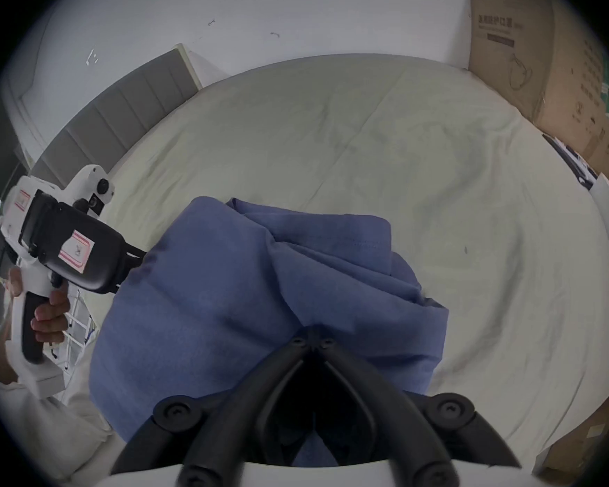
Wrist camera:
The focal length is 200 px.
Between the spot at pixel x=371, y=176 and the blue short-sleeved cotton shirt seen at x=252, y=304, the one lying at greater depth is the spot at pixel x=371, y=176.
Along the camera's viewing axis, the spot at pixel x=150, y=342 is 4 inches out.
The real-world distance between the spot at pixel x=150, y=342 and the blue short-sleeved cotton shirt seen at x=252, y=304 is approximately 4 inches.
